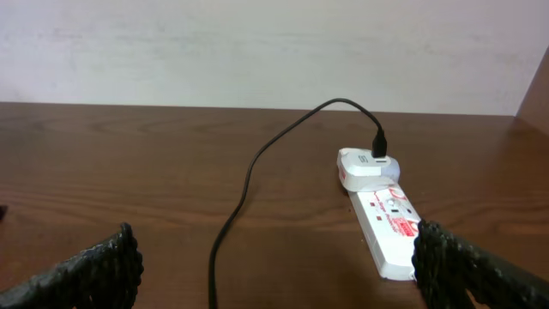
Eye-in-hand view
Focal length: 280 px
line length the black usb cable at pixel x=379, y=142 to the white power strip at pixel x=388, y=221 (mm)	95
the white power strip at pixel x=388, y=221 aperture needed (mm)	65
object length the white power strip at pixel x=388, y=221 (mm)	154
